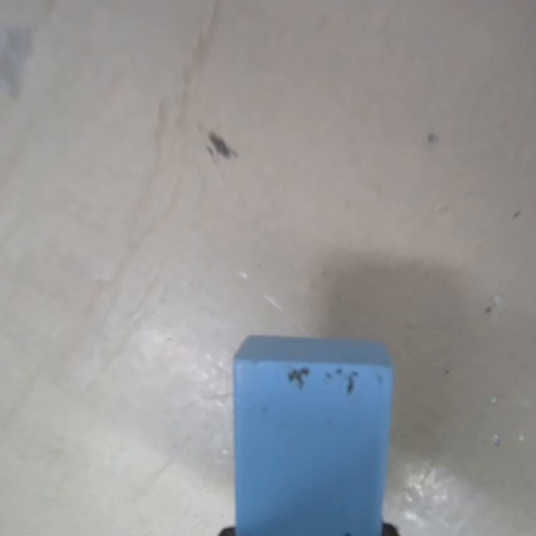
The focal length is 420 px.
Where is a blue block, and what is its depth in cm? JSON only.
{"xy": [312, 388], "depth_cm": 7.4}
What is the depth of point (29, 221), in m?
0.121
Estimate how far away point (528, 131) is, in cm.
10.3
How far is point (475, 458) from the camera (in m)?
0.119
